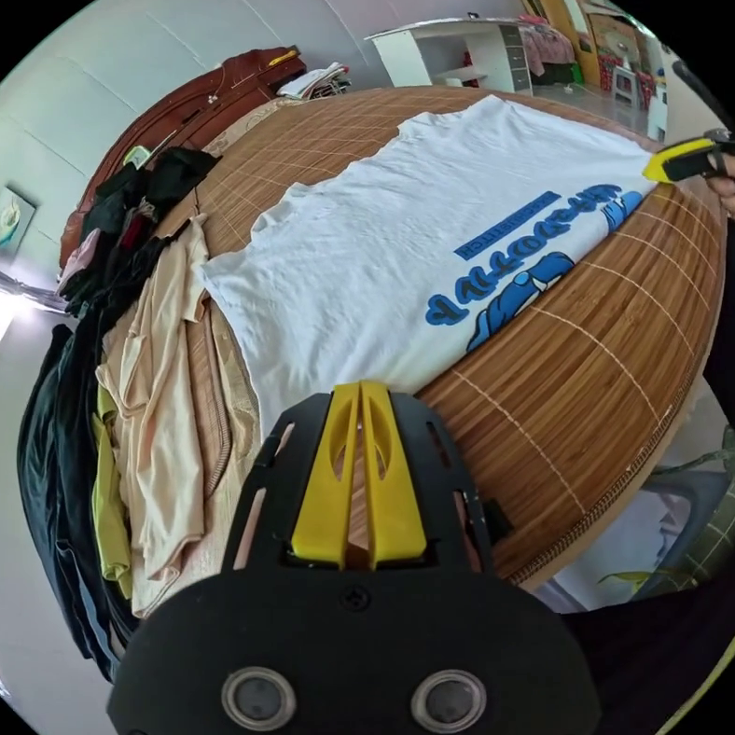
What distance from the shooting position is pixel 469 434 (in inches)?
5.15

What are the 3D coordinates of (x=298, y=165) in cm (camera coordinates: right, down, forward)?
(-14.8, -45.7, 48.6)

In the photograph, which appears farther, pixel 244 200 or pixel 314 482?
pixel 244 200

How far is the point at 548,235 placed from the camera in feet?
0.56

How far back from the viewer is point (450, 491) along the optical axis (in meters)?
0.07

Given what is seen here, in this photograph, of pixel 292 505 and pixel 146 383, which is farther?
pixel 146 383

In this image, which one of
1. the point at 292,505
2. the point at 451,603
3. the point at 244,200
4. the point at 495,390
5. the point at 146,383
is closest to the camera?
the point at 451,603

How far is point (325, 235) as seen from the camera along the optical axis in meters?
0.30

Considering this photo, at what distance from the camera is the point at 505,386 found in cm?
13.4

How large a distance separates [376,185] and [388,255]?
15.4 centimetres

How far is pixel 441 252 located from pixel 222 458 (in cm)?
28.0

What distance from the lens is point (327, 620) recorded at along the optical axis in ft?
0.12

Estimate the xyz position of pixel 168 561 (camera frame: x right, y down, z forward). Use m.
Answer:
(-0.183, 0.172, 0.154)

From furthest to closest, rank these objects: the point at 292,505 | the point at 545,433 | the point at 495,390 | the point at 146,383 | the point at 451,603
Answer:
1. the point at 146,383
2. the point at 495,390
3. the point at 545,433
4. the point at 292,505
5. the point at 451,603

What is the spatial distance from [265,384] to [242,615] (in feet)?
0.63

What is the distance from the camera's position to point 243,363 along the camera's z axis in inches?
10.68

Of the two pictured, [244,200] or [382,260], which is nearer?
[382,260]

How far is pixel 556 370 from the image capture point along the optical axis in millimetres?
124

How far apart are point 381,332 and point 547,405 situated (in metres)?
0.13

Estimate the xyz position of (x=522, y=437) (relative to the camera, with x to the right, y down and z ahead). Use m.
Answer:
(0.079, 0.034, 0.117)

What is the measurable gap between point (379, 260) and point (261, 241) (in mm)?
215

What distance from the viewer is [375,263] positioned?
0.25 meters

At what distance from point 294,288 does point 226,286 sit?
0.11 m
